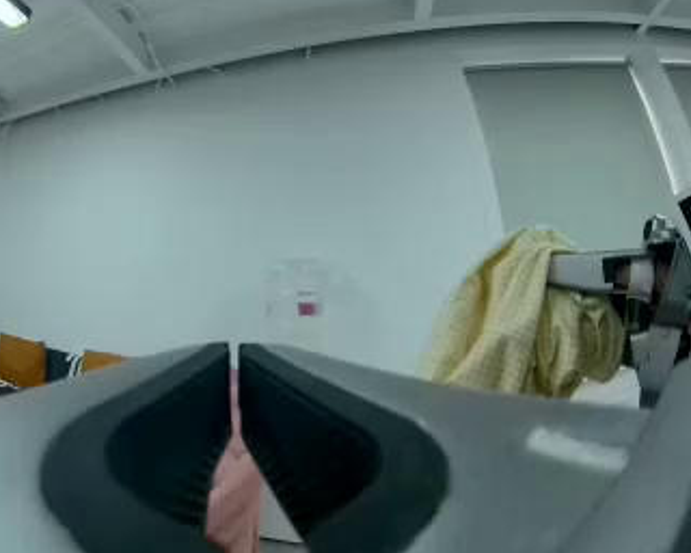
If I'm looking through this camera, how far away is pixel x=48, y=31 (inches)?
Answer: 42.7
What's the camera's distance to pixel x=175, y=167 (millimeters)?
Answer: 1754
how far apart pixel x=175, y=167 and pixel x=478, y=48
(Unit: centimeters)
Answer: 208.7
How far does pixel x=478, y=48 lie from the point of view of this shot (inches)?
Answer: 70.2
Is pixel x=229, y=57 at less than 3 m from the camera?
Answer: yes
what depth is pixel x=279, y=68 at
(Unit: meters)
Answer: 1.772
